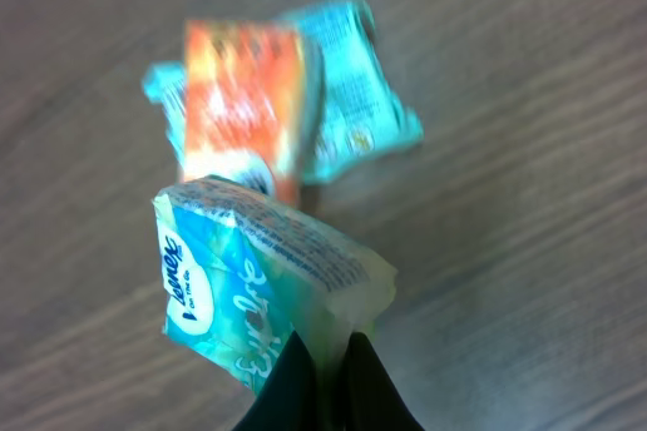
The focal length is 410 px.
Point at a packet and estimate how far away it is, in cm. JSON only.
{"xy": [253, 68], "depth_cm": 16.0}
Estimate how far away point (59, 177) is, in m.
0.220
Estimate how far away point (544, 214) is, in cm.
20.2
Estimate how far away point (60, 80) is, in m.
0.216
